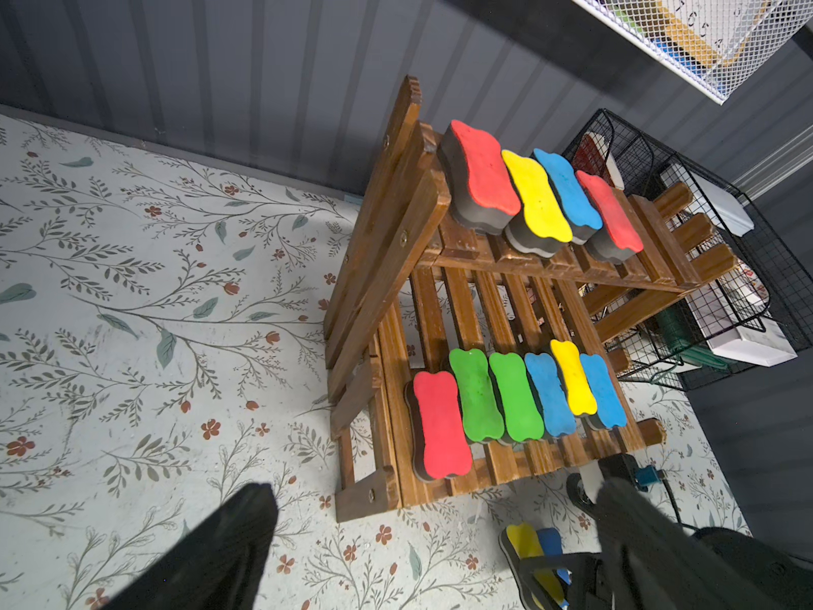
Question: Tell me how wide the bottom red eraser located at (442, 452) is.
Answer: 1.4 inches.

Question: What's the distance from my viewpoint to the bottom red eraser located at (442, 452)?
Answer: 9.1 inches.

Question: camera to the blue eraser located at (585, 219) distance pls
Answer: 8.8 inches.

